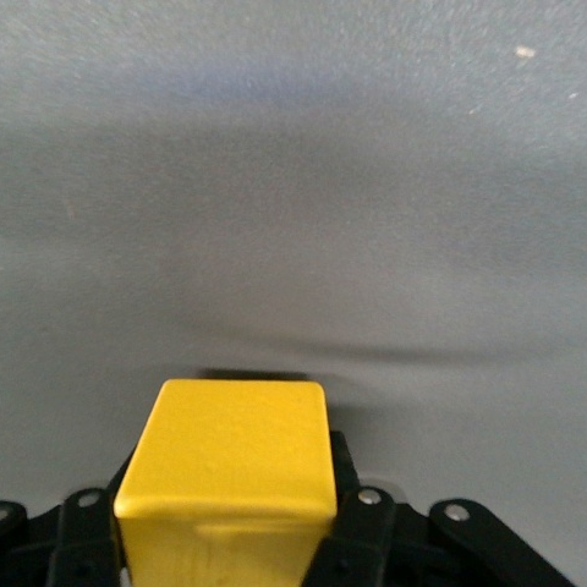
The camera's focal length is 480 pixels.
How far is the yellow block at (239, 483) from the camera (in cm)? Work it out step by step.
Physical size ≈ 5.0 cm
Edges: (122, 483), (333, 483)
Size in pixels = 333 - 122 = 211 px
Distance from the camera = focal length × physical size / size in pixels = 480 × 5.0 / 211 = 11.4 cm
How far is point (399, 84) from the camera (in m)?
0.122
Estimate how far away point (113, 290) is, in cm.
15.0
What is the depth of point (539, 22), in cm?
11.4
